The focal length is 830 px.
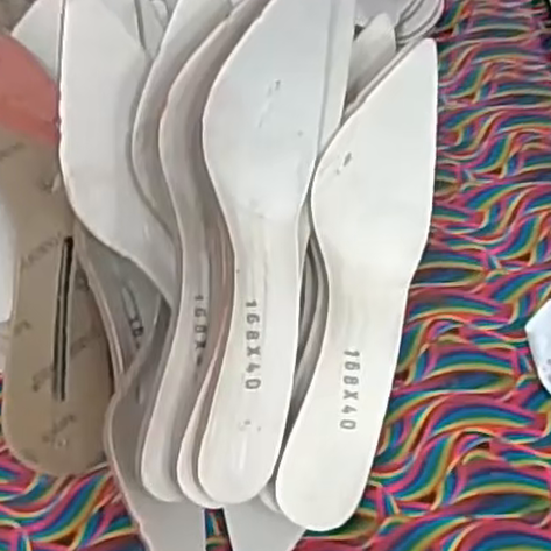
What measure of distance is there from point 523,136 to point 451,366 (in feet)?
0.722

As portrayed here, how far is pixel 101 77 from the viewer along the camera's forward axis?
0.392 meters

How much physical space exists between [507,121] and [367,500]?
1.099 ft

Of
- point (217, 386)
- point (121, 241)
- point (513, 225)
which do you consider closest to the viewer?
point (217, 386)

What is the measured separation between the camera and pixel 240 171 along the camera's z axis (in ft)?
1.331

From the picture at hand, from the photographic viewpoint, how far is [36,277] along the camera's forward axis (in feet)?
1.441

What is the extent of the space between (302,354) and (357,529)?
0.342ft

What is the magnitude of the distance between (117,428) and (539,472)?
0.797 ft

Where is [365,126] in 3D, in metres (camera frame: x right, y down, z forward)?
(0.048, -0.079, 0.449)

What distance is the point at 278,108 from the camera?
1.355 ft

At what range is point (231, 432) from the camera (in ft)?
1.260

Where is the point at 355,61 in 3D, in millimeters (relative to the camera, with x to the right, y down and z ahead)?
(45, -117, 463)

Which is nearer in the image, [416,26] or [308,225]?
[308,225]

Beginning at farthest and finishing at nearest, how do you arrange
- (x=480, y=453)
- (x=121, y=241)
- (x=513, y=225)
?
1. (x=513, y=225)
2. (x=480, y=453)
3. (x=121, y=241)

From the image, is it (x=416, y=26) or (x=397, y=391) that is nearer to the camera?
(x=397, y=391)

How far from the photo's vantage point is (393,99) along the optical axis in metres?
0.451

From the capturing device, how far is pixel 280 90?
0.410 meters

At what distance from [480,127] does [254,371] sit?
1.112ft

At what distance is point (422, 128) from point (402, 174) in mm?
27

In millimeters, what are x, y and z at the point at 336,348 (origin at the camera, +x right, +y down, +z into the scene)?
(32, 39, 436)

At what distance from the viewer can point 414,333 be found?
52.0 cm

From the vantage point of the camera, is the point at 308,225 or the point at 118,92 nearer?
the point at 118,92

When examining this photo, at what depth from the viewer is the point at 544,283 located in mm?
543
